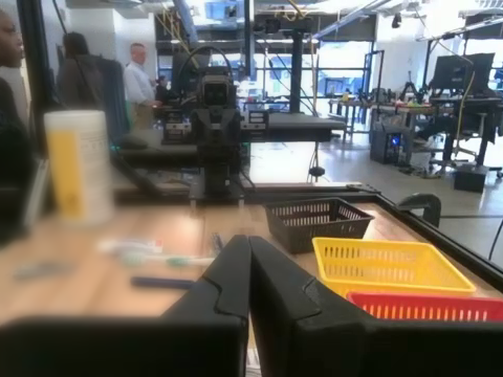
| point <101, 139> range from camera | 60.0 cm |
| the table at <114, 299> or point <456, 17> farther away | point <456, 17> |
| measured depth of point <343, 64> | 494.3 cm |
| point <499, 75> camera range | 493.5 cm |
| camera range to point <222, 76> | 59.2 cm |
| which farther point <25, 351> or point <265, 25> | point <265, 25> |
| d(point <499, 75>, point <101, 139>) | 583.7 cm |
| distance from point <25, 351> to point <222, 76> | 59.9 cm |
